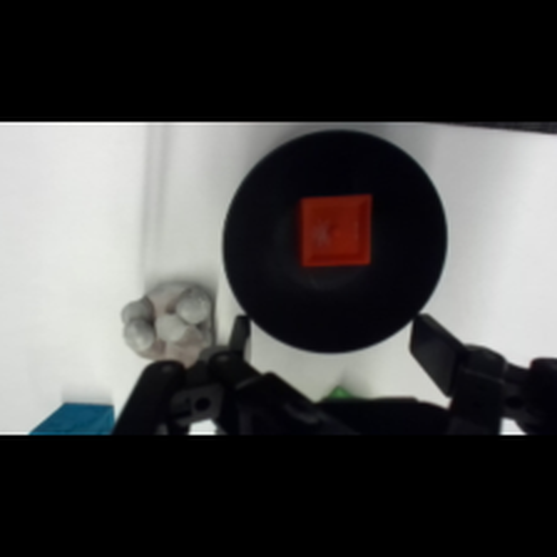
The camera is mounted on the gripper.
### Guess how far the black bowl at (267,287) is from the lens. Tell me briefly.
Roughly 27.9 cm from the viewpoint.

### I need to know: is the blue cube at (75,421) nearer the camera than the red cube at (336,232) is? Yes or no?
no

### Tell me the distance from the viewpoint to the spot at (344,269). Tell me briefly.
Somewhere near 29.5 cm.

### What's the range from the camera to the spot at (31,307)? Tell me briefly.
30.8 cm from the camera.

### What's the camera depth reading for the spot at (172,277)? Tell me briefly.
Around 30.0 cm.

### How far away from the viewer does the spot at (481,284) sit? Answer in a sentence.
The camera is 30.0 cm from the spot at (481,284).

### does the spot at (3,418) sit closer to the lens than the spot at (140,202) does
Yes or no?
no

